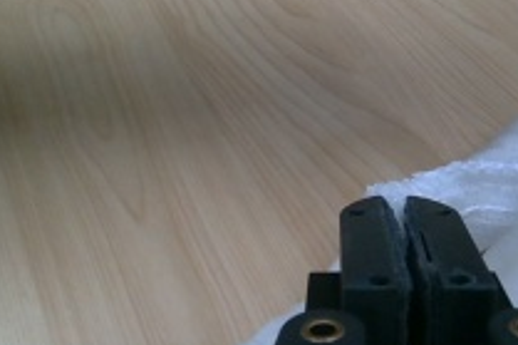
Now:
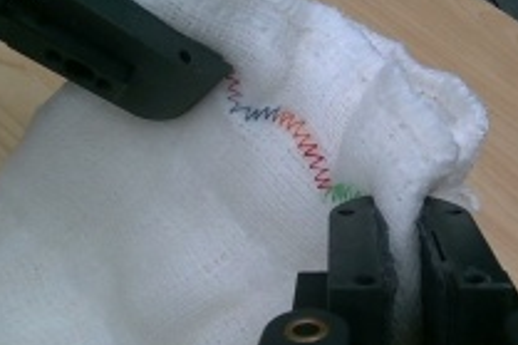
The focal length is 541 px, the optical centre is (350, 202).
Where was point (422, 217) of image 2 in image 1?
on the gripper
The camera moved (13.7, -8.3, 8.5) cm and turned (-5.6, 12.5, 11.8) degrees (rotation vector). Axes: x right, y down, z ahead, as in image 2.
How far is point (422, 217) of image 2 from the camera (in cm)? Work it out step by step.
Same point in image 1: it moves with the camera, so can't triangulate
Estimated depth: about 9.0 cm
